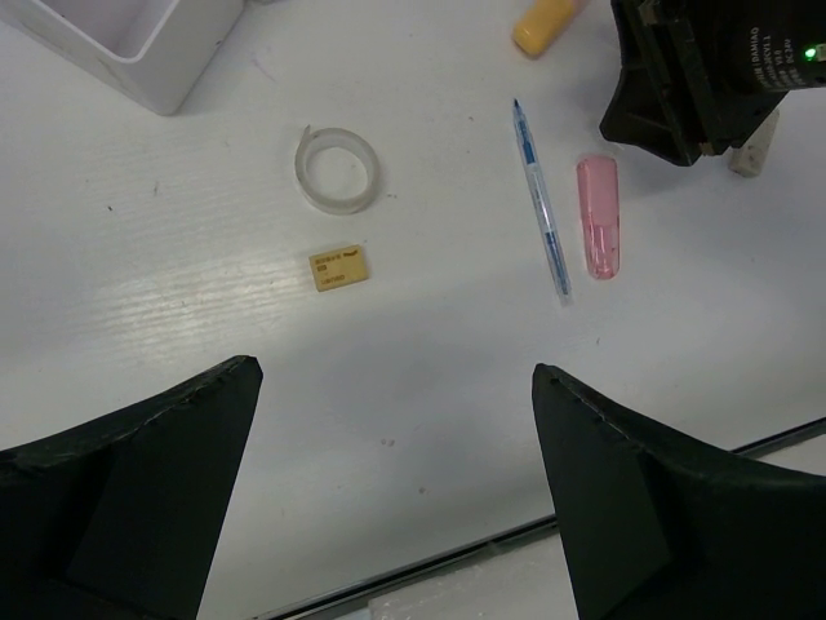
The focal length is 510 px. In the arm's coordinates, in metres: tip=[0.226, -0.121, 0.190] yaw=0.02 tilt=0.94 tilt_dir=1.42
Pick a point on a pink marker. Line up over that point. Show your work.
Pink marker: pixel (598, 168)
Going straight down, the gripper lands at: (343, 352)
Offset right in the picture ~ 0.173 m
Offset up in the picture ~ 0.127 m
Picture right, in the arm's axes = (cos(yaw), sin(yaw)) = (cos(0.02), sin(0.02)) = (1.000, 0.020)
Picture up, in the arm's axes = (-sin(yaw), cos(yaw)) = (-0.020, 1.000)
Move = offset right * picture right + offset up * picture up = 0.173 * (1.000, 0.020) + 0.127 * (-0.020, 1.000) = (0.170, 0.130) m
Target = tip + move = (0.226, -0.121) + (0.170, 0.130) = (0.396, 0.009) m
Length of the move = sqrt(0.170**2 + 0.130**2) = 0.214 m
Already lined up (within 0.02 m)? 0.214 >= 0.02, so no
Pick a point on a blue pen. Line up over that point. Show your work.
Blue pen: pixel (534, 177)
Going straight down, the gripper lands at: (343, 352)
Offset right in the picture ~ 0.128 m
Offset up in the picture ~ 0.119 m
Picture right, in the arm's axes = (cos(yaw), sin(yaw)) = (cos(0.02), sin(0.02)) = (1.000, 0.020)
Picture up, in the arm's axes = (-sin(yaw), cos(yaw)) = (-0.020, 1.000)
Move = offset right * picture right + offset up * picture up = 0.128 * (1.000, 0.020) + 0.119 * (-0.020, 1.000) = (0.126, 0.122) m
Target = tip + move = (0.226, -0.121) + (0.126, 0.122) = (0.352, 0.001) m
Length of the move = sqrt(0.126**2 + 0.122**2) = 0.175 m
Already lined up (within 0.02 m)? 0.175 >= 0.02, so no
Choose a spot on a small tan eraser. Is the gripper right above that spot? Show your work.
Small tan eraser: pixel (340, 268)
Going straight down, the gripper lands at: (343, 352)
Offset right in the picture ~ -0.004 m
Offset up in the picture ~ 0.052 m
Picture right, in the arm's axes = (cos(yaw), sin(yaw)) = (cos(0.02), sin(0.02)) = (1.000, 0.020)
Picture up, in the arm's axes = (-sin(yaw), cos(yaw)) = (-0.020, 1.000)
Move = offset right * picture right + offset up * picture up = -0.004 * (1.000, 0.020) + 0.052 * (-0.020, 1.000) = (-0.005, 0.052) m
Target = tip + move = (0.226, -0.121) + (-0.005, 0.052) = (0.221, -0.069) m
Length of the move = sqrt((-0.005)**2 + 0.052**2) = 0.052 m
Lined up (within 0.02 m)? 0.052 >= 0.02, so no
